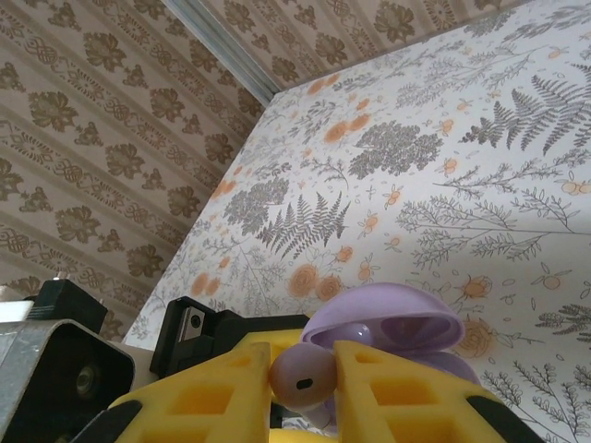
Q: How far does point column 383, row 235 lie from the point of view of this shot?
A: 35.8 cm.
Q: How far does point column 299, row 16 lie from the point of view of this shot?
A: 63.2 cm.
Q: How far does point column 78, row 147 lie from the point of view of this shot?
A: 62.7 cm.
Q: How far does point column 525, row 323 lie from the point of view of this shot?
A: 23.4 cm.
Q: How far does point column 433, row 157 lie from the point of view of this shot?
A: 37.1 cm.
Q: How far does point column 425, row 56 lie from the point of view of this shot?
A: 48.4 cm.
